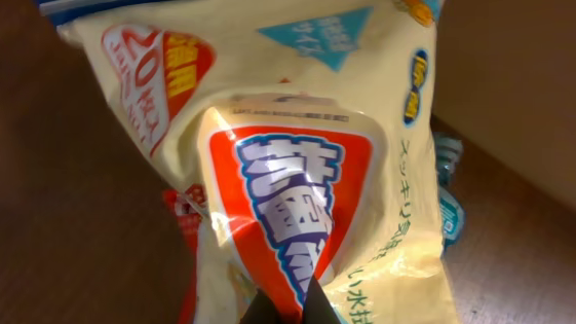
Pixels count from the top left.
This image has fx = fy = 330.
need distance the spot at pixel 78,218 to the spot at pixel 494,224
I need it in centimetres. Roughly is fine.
Roughly 33 cm.
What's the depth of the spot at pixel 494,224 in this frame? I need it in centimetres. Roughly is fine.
That's 28 cm.
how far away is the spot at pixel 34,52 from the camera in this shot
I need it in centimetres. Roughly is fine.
It's 27 cm away.
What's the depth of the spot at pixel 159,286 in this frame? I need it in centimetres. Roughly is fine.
It's about 24 cm away.
